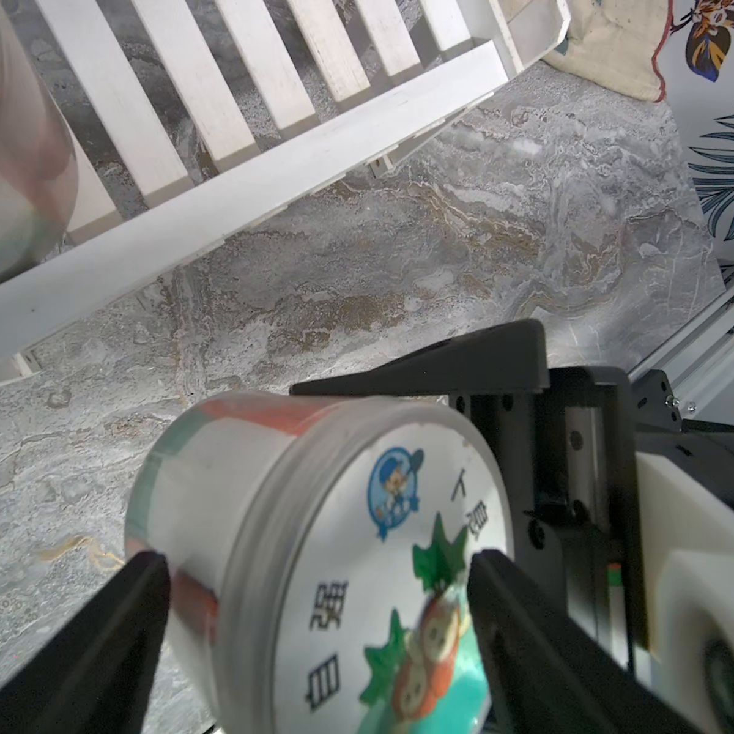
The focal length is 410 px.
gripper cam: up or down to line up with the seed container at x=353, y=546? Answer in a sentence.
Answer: In the camera picture, the vertical way to aim at the seed container at x=353, y=546 is up.
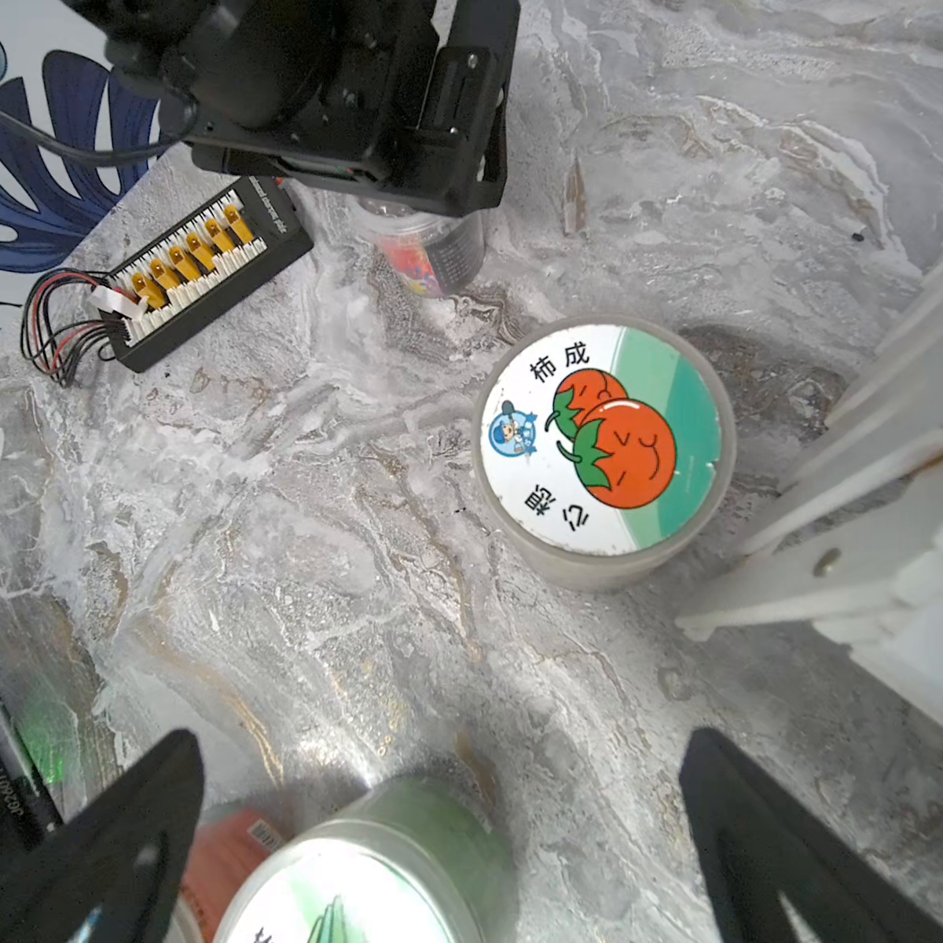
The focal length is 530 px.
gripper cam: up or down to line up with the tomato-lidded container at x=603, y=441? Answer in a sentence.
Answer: In the camera picture, the vertical way to aim at the tomato-lidded container at x=603, y=441 is up.
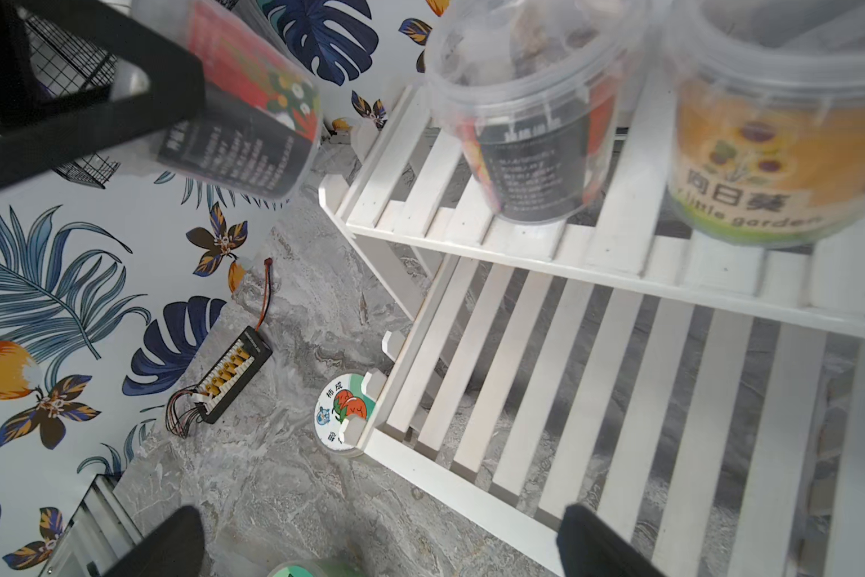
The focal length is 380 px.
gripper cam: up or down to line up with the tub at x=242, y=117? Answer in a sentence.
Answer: In the camera picture, the vertical way to aim at the tub at x=242, y=117 is up.
